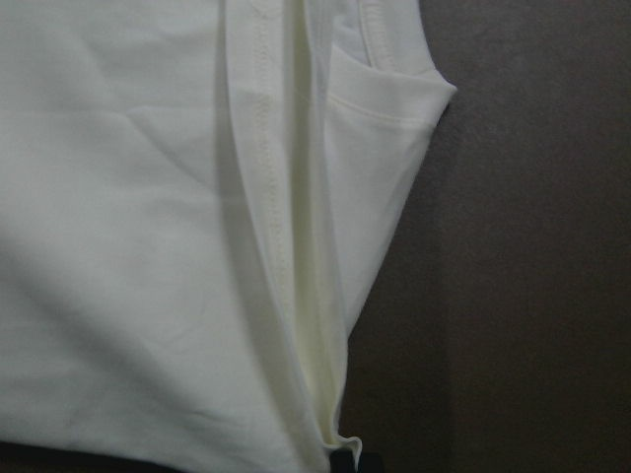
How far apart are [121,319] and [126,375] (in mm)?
24

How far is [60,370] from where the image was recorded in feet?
0.645

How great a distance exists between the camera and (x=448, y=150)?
210mm

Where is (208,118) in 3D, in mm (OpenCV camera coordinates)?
(-54, -58, 225)

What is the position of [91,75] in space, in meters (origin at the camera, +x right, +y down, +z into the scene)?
(-0.115, -0.082, 0.233)

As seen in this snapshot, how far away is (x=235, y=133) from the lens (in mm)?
221

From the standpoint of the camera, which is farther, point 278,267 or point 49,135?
point 49,135

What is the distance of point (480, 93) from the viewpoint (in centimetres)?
21.6

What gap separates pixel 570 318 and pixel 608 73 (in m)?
0.119

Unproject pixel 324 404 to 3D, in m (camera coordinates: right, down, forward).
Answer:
(0.003, 0.065, 0.174)

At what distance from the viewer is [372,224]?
20.5 centimetres

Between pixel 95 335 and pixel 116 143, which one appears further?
pixel 116 143

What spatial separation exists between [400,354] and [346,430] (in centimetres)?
3.8

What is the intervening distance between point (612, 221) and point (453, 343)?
0.089 m

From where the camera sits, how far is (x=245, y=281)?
0.202m

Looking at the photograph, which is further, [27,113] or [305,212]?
[27,113]

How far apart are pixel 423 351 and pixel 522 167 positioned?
0.094 meters

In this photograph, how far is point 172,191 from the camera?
21.9 cm

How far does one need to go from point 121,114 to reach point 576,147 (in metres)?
0.218

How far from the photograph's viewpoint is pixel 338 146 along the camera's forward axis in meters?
0.214

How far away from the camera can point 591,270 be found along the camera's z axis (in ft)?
0.636
